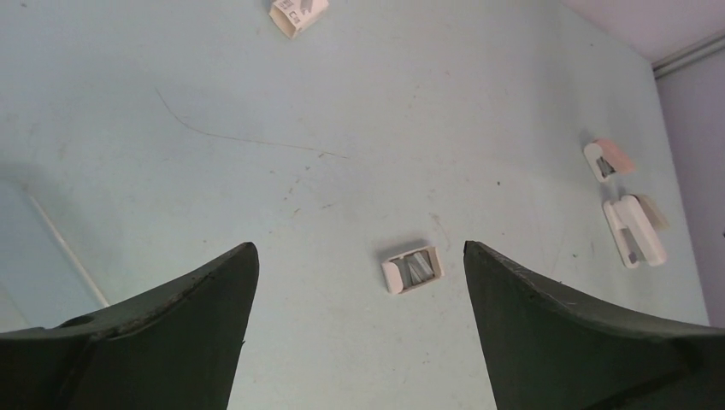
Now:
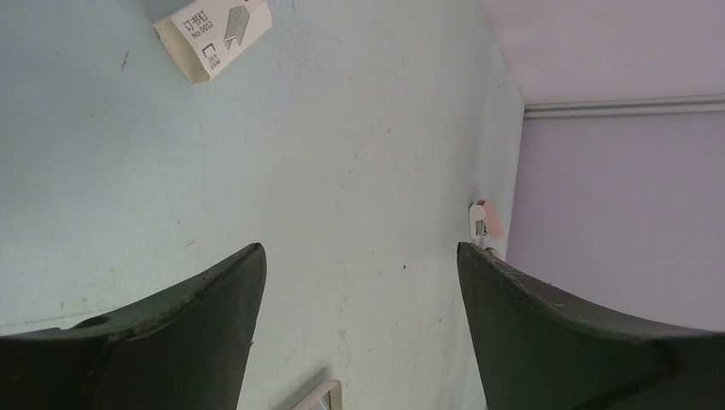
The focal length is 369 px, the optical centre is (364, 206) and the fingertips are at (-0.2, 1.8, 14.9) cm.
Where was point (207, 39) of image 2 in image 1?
[291, 9]
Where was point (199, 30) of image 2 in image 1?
[286, 6]
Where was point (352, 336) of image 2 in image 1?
[447, 224]
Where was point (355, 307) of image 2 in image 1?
[444, 199]
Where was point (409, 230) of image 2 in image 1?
[495, 152]
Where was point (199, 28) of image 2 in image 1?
[286, 5]
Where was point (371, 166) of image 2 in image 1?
[435, 96]
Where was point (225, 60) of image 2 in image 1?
[303, 20]
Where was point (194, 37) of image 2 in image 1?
[284, 9]
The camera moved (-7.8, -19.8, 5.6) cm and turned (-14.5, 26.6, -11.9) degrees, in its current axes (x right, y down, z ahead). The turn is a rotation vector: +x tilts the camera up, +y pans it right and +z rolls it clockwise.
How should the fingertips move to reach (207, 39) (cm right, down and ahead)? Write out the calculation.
Same point in image 1: (291, 9)
Lens distortion: small
Corrected for the turn = (291, 9) rotated by (14.5, -26.6, 11.9) degrees = (115, -246)
Disparity in y = -246 - 39 = -285 px
Pixels from centre = -246 - 206 = -452 px
Depth = (focal length * move down - pixels from centre * move ahead) / disparity = (369 * (-19.8) - (-452) * 5.6) / (-285) = (-7306.2 - (-2531.2)) / (-285) = -4775 / (-285) = 16.8 cm
Right of the camera = (x - centre x) * depth / focal length = (207 - 364) * 16.8 / 369 = -7.1 cm
Down from the camera = (y - centre y) * depth / focal length = (39 - 206) * 16.8 / 369 = -7.6 cm
Offset = (right, down, depth) - fingertips = (-7.1, -7.6, 16.8) - (-0.2, 1.8, 14.9) = (-6.9, -9.4, 1.9) cm
Would closing now pinch that exact spot? no
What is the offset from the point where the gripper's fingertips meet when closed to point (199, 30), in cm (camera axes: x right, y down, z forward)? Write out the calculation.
Same point in image 1: (286, 6)
Lens distortion: small
Corrected for the turn = (286, 6) rotated by (14.5, -26.6, 11.9) degrees = (107, -257)
Disparity in y = -257 - 30 = -287 px
Pixels from centre = -257 - 206 = -463 px
Depth = (focal length * move down - pixels from centre * move ahead) / disparity = (369 * (-19.8) - (-463) * 5.6) / (-287) = (-7306.2 - (-2592.8)) / (-287) = -4713.4 / (-287) = 16.4 cm
Right of the camera = (x - centre x) * depth / focal length = (199 - 364) * 16.4 / 369 = -7.3 cm
Down from the camera = (y - centre y) * depth / focal length = (30 - 206) * 16.4 / 369 = -7.8 cm
Offset = (right, down, depth) - fingertips = (-7.3, -7.8, 16.4) - (-0.2, 1.8, 14.9) = (-7.1, -9.6, 1.5) cm
Would closing now pinch that exact spot? no
